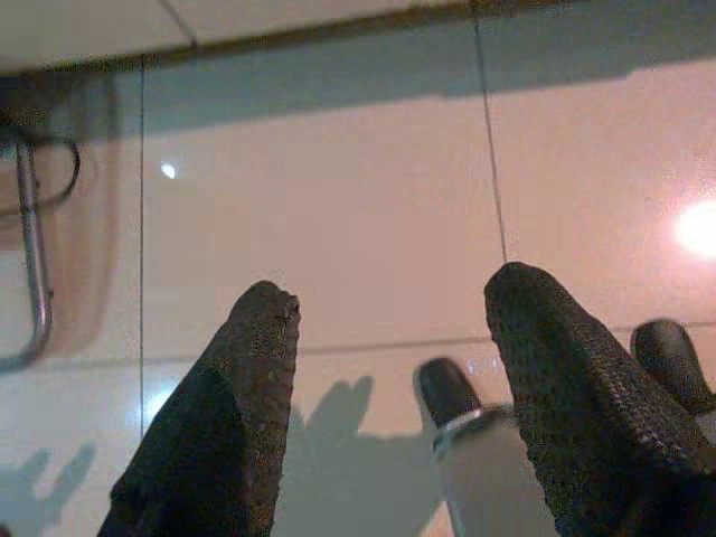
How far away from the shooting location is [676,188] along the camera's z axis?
0.636 metres

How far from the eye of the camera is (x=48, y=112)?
32.02 inches

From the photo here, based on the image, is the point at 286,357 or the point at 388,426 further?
the point at 388,426

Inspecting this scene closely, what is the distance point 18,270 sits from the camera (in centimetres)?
76.2

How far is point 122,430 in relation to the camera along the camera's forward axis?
70.6 centimetres

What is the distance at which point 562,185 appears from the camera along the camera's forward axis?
66.3 cm

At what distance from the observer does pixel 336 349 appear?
26.81 inches

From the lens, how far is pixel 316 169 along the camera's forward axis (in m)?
0.725

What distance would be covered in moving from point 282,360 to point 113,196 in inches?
31.77

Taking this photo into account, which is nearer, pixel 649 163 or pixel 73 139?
pixel 649 163

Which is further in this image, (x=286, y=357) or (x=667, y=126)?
(x=667, y=126)

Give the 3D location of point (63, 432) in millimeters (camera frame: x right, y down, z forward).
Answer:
(-472, 255, 714)

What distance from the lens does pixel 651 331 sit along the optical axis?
0.601 meters

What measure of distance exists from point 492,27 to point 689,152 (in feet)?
1.123

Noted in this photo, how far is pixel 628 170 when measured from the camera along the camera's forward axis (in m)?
0.650

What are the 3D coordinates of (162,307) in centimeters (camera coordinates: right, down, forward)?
(-32.0, 5.8, 72.8)

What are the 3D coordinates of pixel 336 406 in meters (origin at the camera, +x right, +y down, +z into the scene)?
(-0.038, 0.199, 0.667)

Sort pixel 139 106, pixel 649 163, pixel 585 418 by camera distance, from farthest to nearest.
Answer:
pixel 139 106 > pixel 649 163 > pixel 585 418

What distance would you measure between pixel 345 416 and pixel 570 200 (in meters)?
0.454

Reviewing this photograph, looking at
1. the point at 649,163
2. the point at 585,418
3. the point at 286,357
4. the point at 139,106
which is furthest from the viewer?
the point at 139,106

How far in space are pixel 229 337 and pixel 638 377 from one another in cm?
6.5

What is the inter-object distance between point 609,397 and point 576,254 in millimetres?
644

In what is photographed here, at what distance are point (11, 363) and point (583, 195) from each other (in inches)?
36.93
